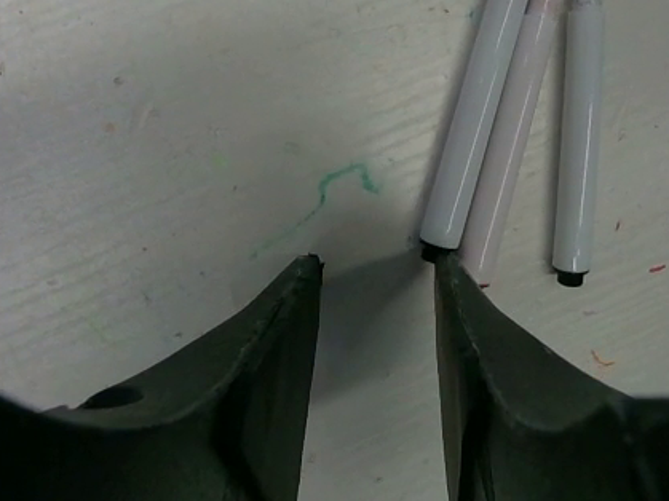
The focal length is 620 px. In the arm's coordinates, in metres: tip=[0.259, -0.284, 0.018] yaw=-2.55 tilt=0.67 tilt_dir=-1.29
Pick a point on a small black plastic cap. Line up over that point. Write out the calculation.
Small black plastic cap: at (572, 280)
Going straight down, the gripper lands at: (379, 256)
Gap right in the image ~ 0.052 m
Gap up in the image ~ -0.009 m
Image right, in the arm's axes = (cos(yaw), sin(yaw)) = (cos(-2.55), sin(-2.55)) = (-0.830, -0.558)
Image up, in the arm's axes = (-sin(yaw), cos(yaw)) = (0.558, -0.830)
Move = gap right * image right + gap up * image up = 0.052 * (-0.830, -0.558) + (-0.009) * (0.558, -0.830) = (-0.048, -0.022) m
Goal = tip + move = (0.259, -0.284) + (-0.048, -0.022) = (0.211, -0.306) m
Length of the move = sqrt((-0.048)**2 + (-0.022)**2) = 0.053 m
Lined up before the move (within 0.02 m)? 0.053 >= 0.02, so no
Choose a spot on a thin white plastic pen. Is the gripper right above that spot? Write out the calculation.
Thin white plastic pen: at (447, 208)
Going straight down, the gripper lands at: (379, 256)
Gap right in the image ~ 0.017 m
Gap up in the image ~ 0.013 m
Image right, in the arm's axes = (cos(yaw), sin(yaw)) = (cos(-2.55), sin(-2.55)) = (-0.830, -0.558)
Image up, in the arm's axes = (-sin(yaw), cos(yaw)) = (0.558, -0.830)
Move = gap right * image right + gap up * image up = 0.017 * (-0.830, -0.558) + 0.013 * (0.558, -0.830) = (-0.007, -0.020) m
Goal = tip + move = (0.259, -0.284) + (-0.007, -0.020) = (0.252, -0.304) m
Length of the move = sqrt((-0.007)**2 + (-0.020)**2) = 0.021 m
Lined up (within 0.02 m)? 0.021 >= 0.02, so no
